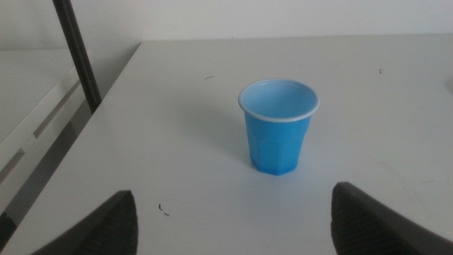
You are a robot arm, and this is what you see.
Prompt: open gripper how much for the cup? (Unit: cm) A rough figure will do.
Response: 6

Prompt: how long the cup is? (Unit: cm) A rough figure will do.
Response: 9

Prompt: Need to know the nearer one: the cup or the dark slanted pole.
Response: cup

